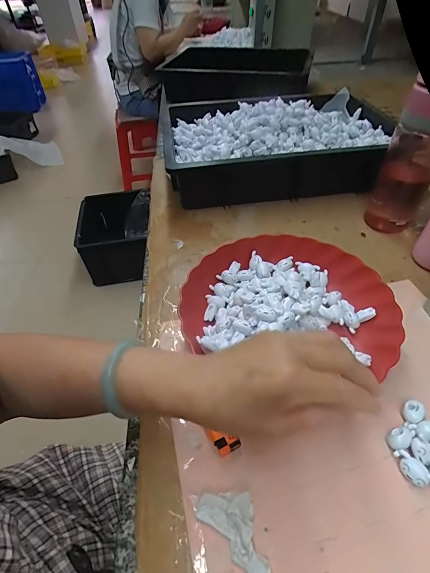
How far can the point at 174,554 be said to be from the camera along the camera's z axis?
256mm

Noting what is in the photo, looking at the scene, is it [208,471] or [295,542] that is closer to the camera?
[295,542]

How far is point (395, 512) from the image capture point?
273 mm

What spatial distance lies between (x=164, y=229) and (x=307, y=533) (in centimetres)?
45.1

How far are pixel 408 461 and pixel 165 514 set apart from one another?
21.8cm

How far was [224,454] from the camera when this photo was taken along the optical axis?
0.307 metres

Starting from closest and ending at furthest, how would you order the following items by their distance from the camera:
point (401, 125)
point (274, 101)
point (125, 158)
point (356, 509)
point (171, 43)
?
1. point (356, 509)
2. point (401, 125)
3. point (274, 101)
4. point (171, 43)
5. point (125, 158)

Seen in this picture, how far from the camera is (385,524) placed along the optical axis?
26.7 cm

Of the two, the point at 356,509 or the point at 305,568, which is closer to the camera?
the point at 305,568

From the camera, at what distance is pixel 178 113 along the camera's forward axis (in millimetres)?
766

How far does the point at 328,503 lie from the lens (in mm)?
278

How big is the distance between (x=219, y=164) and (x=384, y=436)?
1.476 ft

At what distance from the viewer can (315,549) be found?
0.257 metres

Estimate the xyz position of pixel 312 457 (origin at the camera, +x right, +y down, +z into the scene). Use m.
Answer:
(0.090, 0.158, 0.300)

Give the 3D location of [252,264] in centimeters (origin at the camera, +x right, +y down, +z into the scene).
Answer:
(5.4, -3.2, 45.9)

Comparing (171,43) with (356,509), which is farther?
(171,43)

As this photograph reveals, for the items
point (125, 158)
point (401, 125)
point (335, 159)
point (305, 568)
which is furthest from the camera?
point (125, 158)

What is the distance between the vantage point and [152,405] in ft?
0.825

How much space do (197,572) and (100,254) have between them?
1.329 meters

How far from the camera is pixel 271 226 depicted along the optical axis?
0.575 m

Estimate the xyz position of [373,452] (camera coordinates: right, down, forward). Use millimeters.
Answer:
(149, 157, 306)

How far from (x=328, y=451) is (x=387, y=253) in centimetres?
33.6

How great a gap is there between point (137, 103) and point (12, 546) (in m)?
2.228
